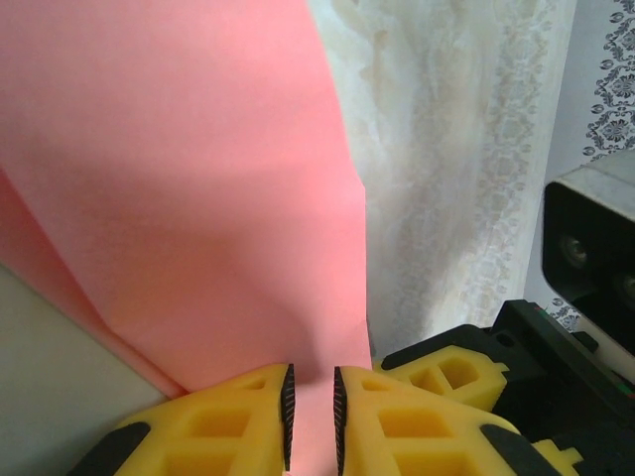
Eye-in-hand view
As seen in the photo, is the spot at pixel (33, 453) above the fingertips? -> no
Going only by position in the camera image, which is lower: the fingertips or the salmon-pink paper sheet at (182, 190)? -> the fingertips
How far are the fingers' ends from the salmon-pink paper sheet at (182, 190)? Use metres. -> 0.056 metres
